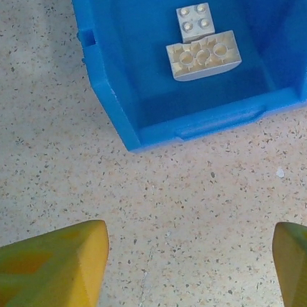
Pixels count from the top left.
Input: Is the gripper's aim off the bright-blue plastic three-compartment bin @ (110, 99) by no more than 0.03 m?
A. Yes
B. No
Output: B.
Input: How far should the end effector advance along its axis to be level with the bright-blue plastic three-compartment bin @ (110, 99)?
A. 0.097 m
B. 0.411 m
C. 0.254 m
D. 0.157 m
Output: A.
